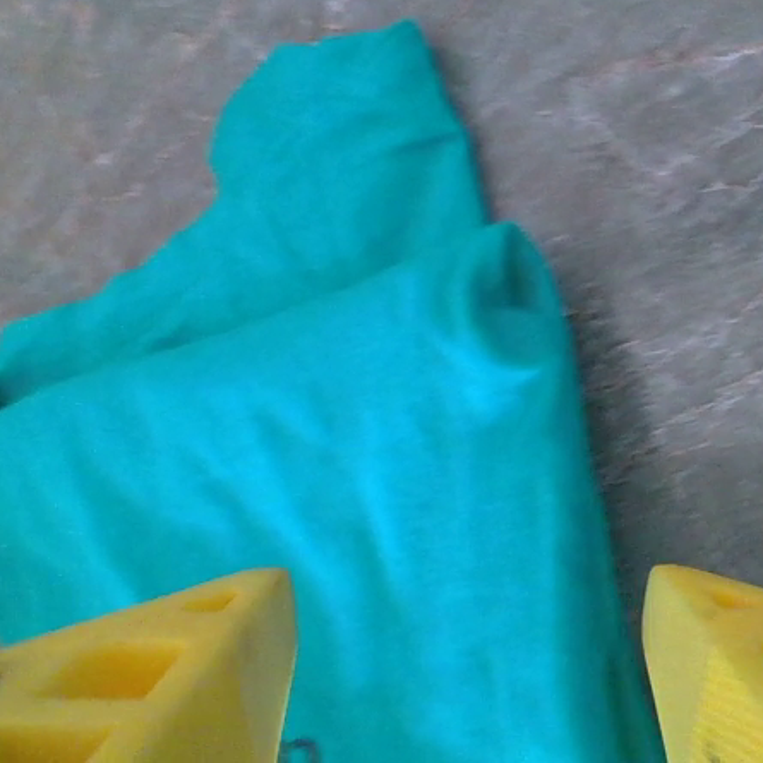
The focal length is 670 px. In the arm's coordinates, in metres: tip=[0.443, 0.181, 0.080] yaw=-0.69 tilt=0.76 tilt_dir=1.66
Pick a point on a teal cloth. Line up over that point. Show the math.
Teal cloth: pixel (328, 390)
Going straight down, the gripper lands at: (594, 539)
Gap right in the image ≈ -0.055 m
Gap up in the image ≈ 0.029 m
Image right, in the arm's axes = (cos(yaw), sin(yaw)) = (cos(-0.69), sin(-0.69)) = (0.771, -0.637)
Image up, in the arm's axes = (-sin(yaw), cos(yaw)) = (0.637, 0.771)
Move = gap right × image right + gap up × image up = -0.055 × (0.771, -0.637) + 0.029 × (0.637, 0.771) = (-0.024, 0.057) m
Target = tip + move = (0.443, 0.181) + (-0.024, 0.057) = (0.419, 0.238) m
Distance to move = √((-0.024)² + 0.057²) = 0.062 m
Lined up already (within 0.02 m)? 0.062 ≥ 0.02, so no
